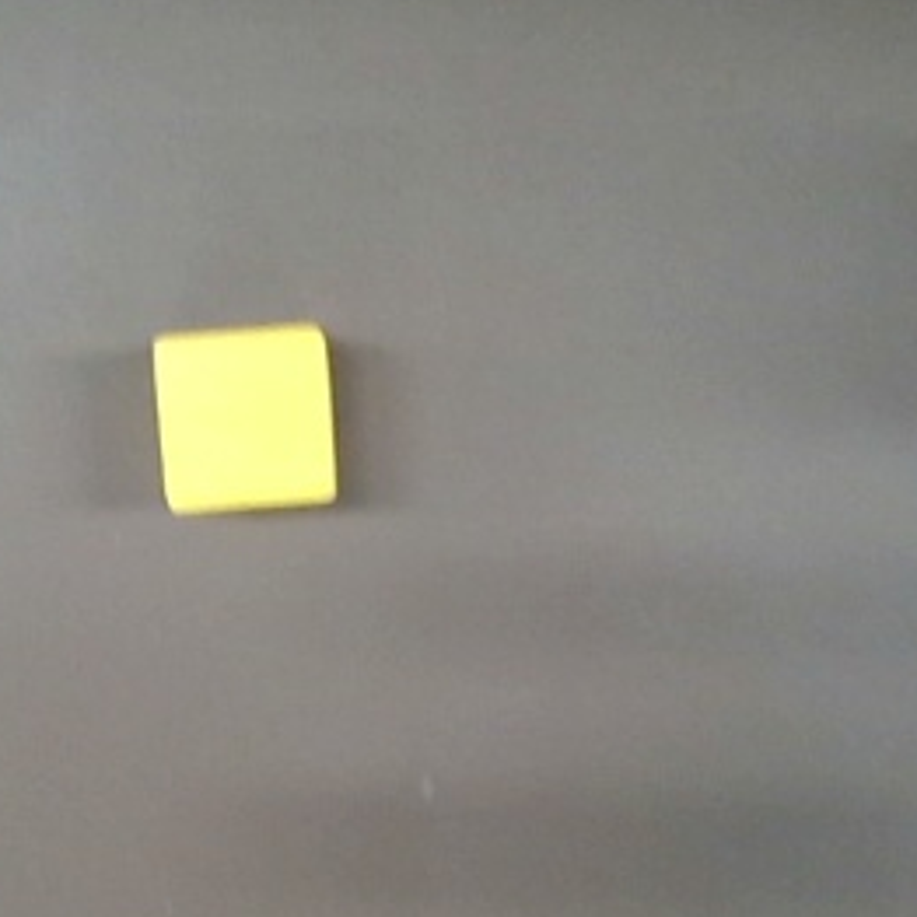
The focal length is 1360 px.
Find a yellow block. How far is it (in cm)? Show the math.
Position in the image: (243, 418)
Endpoints: (242, 328), (252, 513)
Span in the image = sqrt((252 - 242)^2 + (513 - 328)^2) = 185 px
True span: about 5.3 cm
Depth = focal length * true span / span in the image = 1360 * 5.3 / 185 = 39.0 cm
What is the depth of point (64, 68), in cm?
41.4
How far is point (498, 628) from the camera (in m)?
0.451
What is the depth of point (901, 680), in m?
0.457
